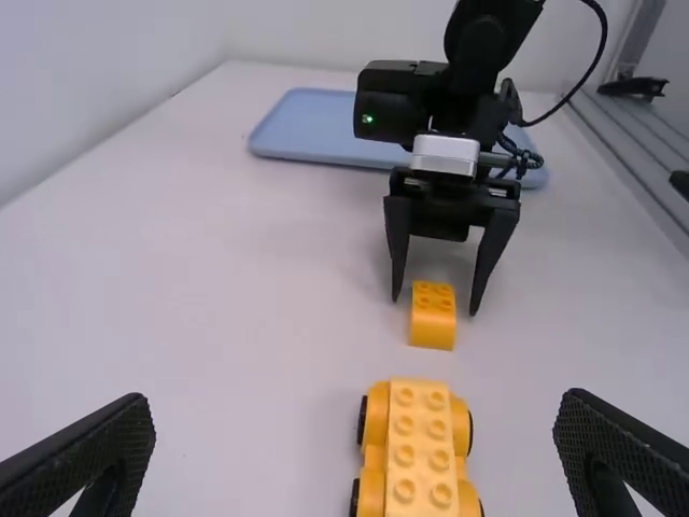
Looking through the camera, point (142, 89) is about 61.9 cm away.
Taking the bench at (237, 312) as the reference, point (568, 73) is farther away by 48.1 cm.
Point (566, 311) appears at a camera distance of 34.2 cm.
The depth of point (349, 338) is 30.3 cm.
A straight line from point (142, 89) to the bench at (237, 312) would be 48.1 cm long.
